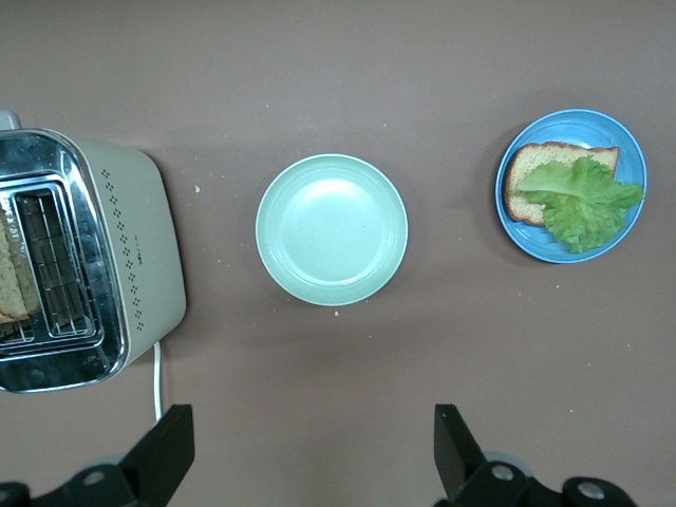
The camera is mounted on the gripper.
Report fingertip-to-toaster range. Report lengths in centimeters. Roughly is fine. 32 centimetres
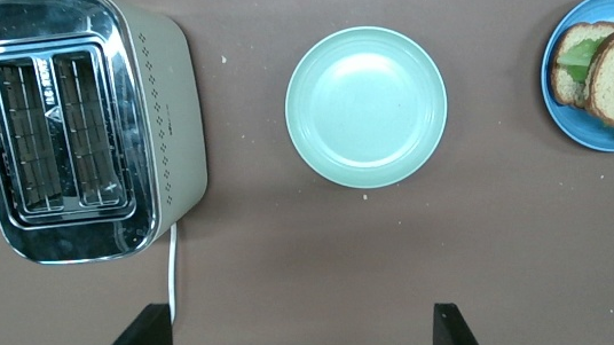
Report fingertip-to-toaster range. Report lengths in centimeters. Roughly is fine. 34 centimetres
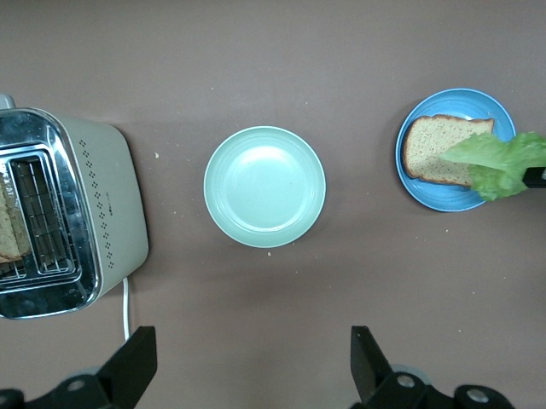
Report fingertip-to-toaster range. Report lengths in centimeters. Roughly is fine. 32 centimetres
